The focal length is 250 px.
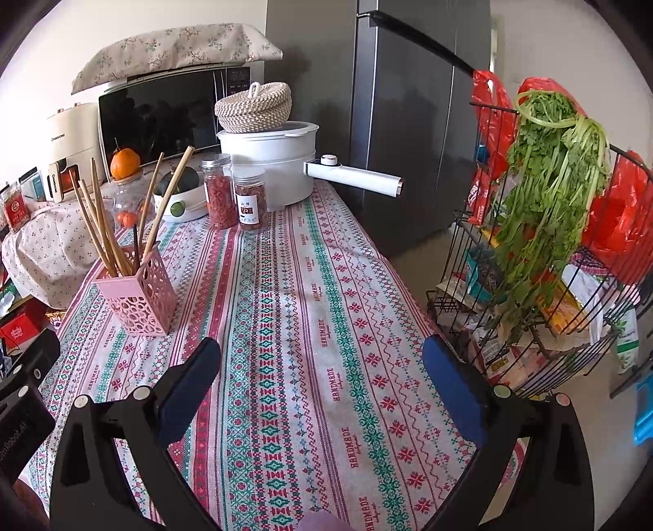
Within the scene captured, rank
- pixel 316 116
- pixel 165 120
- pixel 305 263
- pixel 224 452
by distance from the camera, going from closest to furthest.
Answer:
pixel 224 452
pixel 305 263
pixel 165 120
pixel 316 116

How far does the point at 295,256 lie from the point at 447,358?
356 mm

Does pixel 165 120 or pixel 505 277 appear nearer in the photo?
pixel 505 277

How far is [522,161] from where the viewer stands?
0.475ft

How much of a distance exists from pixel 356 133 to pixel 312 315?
50.3 cm

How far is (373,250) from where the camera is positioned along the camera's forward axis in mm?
437

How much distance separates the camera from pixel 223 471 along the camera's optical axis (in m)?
0.156

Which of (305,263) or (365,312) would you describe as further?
(305,263)

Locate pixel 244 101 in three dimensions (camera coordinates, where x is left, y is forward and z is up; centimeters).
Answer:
(14.8, 38.5, 32.1)

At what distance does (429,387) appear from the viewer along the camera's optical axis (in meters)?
0.229

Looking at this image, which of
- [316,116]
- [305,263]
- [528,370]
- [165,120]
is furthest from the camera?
[316,116]

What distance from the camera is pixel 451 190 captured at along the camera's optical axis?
98.4 cm

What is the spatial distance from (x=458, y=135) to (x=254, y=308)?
0.993m

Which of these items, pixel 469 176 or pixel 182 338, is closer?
pixel 182 338

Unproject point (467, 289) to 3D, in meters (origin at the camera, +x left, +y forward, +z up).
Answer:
(-0.221, 0.338, -0.030)

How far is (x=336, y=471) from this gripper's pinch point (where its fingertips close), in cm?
14.1

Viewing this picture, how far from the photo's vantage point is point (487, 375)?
0.879 feet

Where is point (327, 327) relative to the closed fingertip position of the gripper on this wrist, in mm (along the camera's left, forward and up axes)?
(-5, 176, -35)

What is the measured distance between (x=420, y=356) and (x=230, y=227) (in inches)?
16.80

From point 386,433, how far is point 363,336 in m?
0.123

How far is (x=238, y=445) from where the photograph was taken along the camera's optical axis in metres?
0.180

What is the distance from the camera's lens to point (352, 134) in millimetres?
597

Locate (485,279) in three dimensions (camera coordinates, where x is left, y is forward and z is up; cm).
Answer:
(-23.9, 31.3, -1.3)

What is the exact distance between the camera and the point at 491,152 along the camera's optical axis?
0.867 feet

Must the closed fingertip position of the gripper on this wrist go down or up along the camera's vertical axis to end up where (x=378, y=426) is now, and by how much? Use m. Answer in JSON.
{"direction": "down", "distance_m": 0.110}

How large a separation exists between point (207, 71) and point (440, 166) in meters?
0.851

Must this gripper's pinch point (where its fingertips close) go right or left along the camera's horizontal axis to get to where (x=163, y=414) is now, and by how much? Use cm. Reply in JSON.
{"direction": "left", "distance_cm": 5.1}
